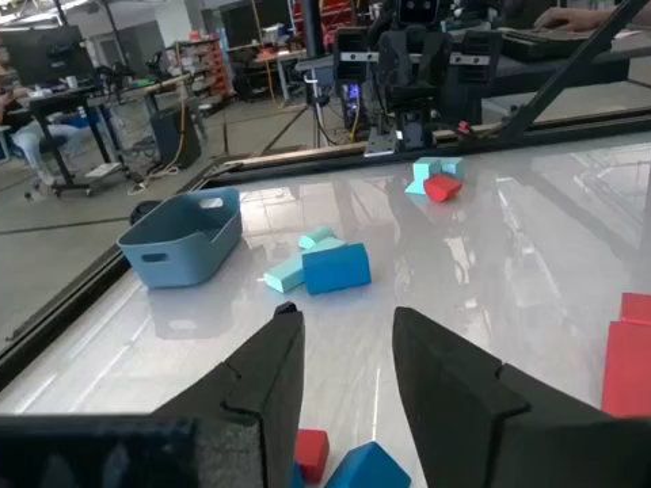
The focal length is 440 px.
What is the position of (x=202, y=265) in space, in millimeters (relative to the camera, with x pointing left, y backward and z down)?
(123, -436, 21)

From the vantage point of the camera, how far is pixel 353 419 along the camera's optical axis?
25.8 cm

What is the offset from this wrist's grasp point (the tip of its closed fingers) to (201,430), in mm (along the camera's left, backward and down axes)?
(16, 75, -5)

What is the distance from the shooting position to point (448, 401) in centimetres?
7.4

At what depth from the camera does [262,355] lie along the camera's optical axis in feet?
0.25

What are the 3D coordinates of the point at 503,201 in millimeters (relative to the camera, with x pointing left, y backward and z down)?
(-171, -429, -41)

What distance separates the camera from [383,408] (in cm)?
26.0

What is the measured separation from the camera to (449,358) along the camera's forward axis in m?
0.08

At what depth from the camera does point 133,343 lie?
36.4 cm

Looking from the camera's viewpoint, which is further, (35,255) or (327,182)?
(35,255)

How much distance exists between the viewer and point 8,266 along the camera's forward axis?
2.64 m

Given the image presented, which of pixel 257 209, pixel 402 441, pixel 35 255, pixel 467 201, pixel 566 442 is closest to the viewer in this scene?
pixel 566 442

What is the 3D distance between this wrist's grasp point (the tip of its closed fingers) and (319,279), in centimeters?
26.4

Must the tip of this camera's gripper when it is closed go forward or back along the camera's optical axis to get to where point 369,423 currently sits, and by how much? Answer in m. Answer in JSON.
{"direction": "forward", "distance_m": 0.144}

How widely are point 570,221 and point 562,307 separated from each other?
110 mm

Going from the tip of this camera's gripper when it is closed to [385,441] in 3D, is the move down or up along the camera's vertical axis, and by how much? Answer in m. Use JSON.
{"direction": "down", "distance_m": 0.089}

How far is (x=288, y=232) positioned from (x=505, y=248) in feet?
0.70

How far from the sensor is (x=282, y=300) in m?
0.37

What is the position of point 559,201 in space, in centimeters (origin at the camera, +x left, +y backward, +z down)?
(-21.3, -40.7, -3.9)

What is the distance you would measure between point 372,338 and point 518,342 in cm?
9.4

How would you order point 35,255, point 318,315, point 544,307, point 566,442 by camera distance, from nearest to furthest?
point 566,442 < point 544,307 < point 318,315 < point 35,255

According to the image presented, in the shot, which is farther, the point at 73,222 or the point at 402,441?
the point at 73,222

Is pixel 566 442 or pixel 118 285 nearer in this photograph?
pixel 566 442

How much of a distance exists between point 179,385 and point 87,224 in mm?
3064

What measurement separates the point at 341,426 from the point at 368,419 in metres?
0.02

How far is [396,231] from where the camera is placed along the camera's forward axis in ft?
1.39

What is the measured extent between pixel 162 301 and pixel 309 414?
0.21m
